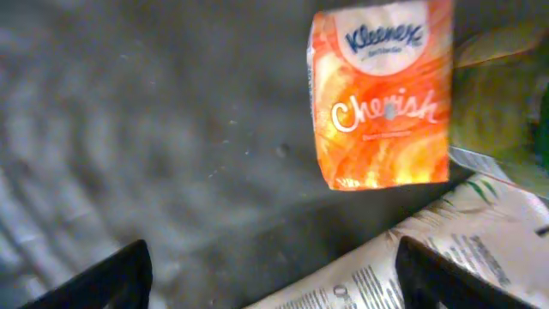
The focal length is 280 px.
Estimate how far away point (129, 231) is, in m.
0.15
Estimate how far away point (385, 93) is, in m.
0.11
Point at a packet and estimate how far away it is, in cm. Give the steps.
Pixel: (380, 47)
Endpoints: (310, 98), (449, 92)
Size in the image = √((449 − 310)² + (98 − 92)²) = 139 px
True size ≈ 5.4 cm
Depth = focal length × true size / size in the image = 280 × 5.4 / 139 = 10.9 cm
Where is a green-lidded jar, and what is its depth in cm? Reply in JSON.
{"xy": [500, 103], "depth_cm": 9.3}
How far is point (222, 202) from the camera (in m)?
0.15
